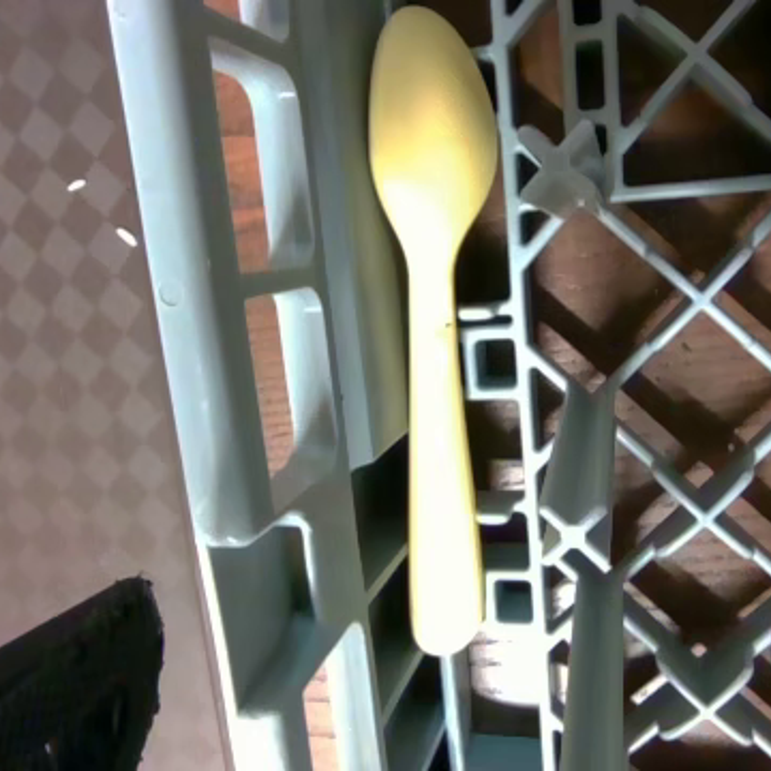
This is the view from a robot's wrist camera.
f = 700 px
(1) How far away from the viewer does the cream-coloured spoon located at (433, 135) sit?
1. 28 centimeters
2. 15 centimeters
3. 8 centimeters
Solution: 2
(2) Before approaching the cream-coloured spoon located at (433, 135), how far must I move horizontally and vertically to be lined up?
1. left 1 centimeter; up 6 centimeters
2. left 1 centimeter; down 6 centimeters
Solution: 1
